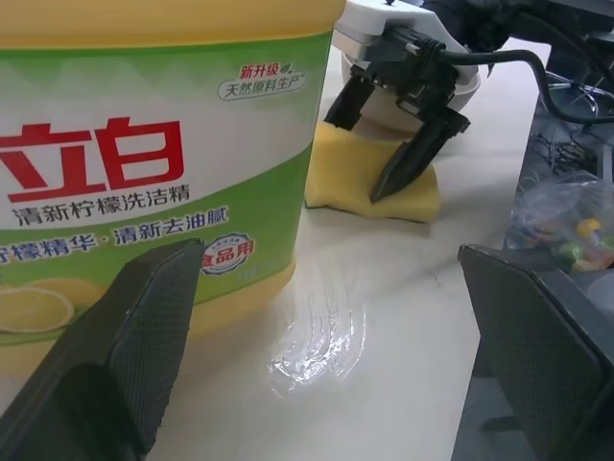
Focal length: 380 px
Prompt: what depth is the spot at (260, 50) at
Use inches.
Response: Maybe 3.7 in.

Prompt: How far is the spot at (397, 441) located from the spot at (347, 276), in inches?
Response: Estimated: 3.6 in.

Prompt: Check whether the distance from the camera to the spot at (283, 181) is below 10 in.
Response: yes

Prompt: Compared with the spot at (397, 441), is the spot at (365, 229) closer to the camera?
Response: no

